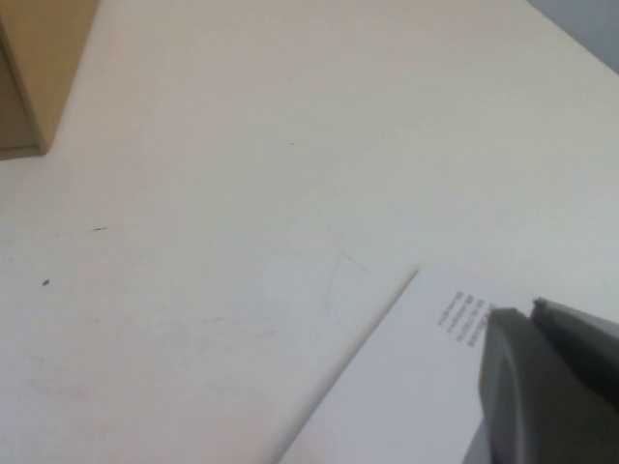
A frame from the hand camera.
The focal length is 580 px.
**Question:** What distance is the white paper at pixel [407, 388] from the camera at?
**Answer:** Maybe 25.5 cm.

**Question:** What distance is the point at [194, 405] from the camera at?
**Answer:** Maybe 25.7 cm.

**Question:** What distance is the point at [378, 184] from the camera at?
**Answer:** Maybe 37.0 cm.

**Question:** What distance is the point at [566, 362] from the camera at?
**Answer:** Maybe 9.2 cm.

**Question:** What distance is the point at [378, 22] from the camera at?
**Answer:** Maybe 55.9 cm.

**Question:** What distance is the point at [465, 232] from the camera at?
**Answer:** Maybe 33.1 cm.

